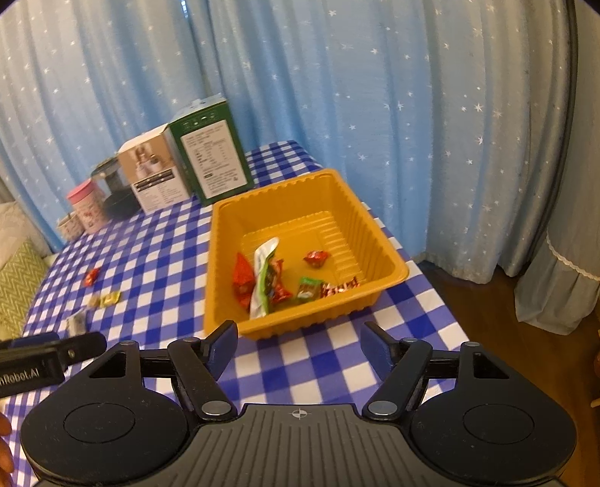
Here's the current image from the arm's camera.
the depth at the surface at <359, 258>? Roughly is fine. Seen from the camera, the surface at <359, 258> lies at a depth of 37 cm.
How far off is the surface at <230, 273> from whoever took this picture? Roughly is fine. From the lens, the surface at <230, 273> is about 37 cm away.
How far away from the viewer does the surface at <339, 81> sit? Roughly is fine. Relative to the camera, the surface at <339, 81> sits at a depth of 73 cm.
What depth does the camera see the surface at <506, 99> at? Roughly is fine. From the viewpoint of this photo, the surface at <506, 99> is 64 cm away.
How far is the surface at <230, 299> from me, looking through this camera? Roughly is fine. Seen from the camera, the surface at <230, 299> lies at a depth of 33 cm.
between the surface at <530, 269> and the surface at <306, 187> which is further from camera Given the surface at <530, 269> and the surface at <306, 187>, the farther one from the lens is the surface at <530, 269>.
